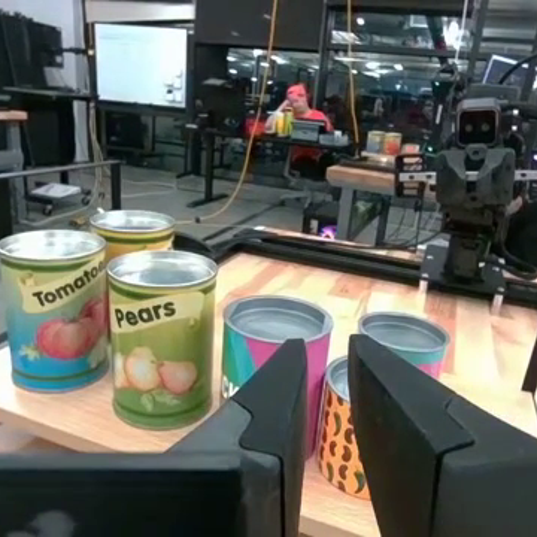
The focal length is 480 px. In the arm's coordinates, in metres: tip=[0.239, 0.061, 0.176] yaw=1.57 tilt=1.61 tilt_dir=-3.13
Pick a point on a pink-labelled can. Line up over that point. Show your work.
Pink-labelled can: at (264, 319)
Spot straight below the gripper: below the picture
Offset right in the picture ≈ -0.014 m
Offset up in the picture ≈ 0.181 m
Picture right, in the arm's axes = (cos(yaw), sin(yaw)) = (cos(1.57), sin(1.57)) = (0.001, 1.000)
Picture up, in the arm's axes = (-sin(yaw), cos(yaw)) = (-1.000, 0.001)
Move = offset right × picture right + offset up × picture up = -0.014 × (0.001, 1.000) + 0.181 × (-1.000, 0.001) = (-0.181, -0.014) m
New position = tip + move = (0.239, 0.061) + (-0.181, -0.014) = (0.058, 0.047) m
Length of the move = √((-0.181)² + (-0.014)²) = 0.182 m
Lined up to begin with (within 0.02 m)? 0.182 ≥ 0.02, so no
